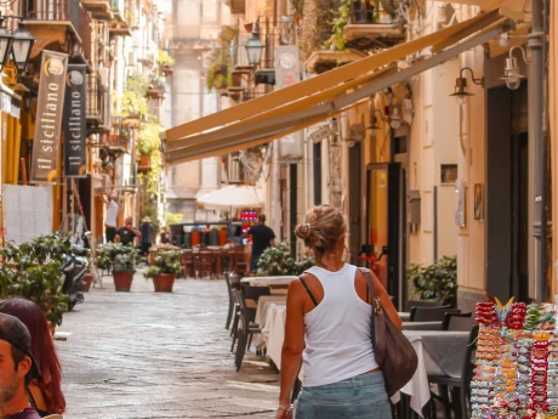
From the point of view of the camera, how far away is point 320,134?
28.8 m

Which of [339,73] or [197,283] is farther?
[197,283]

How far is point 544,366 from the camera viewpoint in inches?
277

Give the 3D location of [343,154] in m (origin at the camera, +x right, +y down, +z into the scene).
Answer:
(1.07, -0.90, 25.66)

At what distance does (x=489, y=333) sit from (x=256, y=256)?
2136cm

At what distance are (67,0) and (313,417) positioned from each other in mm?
22088

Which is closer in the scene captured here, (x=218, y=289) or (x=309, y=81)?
(x=309, y=81)

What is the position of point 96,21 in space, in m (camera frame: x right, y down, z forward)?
(-5.17, -5.33, 43.69)

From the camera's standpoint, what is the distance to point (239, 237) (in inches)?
2183

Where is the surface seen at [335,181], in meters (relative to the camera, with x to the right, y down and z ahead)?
(0.97, -0.48, 26.74)

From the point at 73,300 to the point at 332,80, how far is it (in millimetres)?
10598

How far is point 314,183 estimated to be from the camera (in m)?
31.4

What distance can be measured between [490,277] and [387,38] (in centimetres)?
528

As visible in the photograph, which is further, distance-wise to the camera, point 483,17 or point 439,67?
point 439,67

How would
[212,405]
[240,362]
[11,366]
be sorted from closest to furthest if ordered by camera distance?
[11,366]
[212,405]
[240,362]

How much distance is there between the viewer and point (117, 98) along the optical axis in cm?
5817

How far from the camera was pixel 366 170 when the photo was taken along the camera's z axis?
75.1 ft

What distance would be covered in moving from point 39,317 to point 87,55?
32051mm

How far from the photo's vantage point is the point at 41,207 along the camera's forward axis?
18.6 meters

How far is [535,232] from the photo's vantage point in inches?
422

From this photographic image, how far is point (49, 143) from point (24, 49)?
19.2ft

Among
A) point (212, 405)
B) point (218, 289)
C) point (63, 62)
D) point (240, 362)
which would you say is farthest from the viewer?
point (218, 289)

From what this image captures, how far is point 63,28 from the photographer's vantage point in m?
27.1
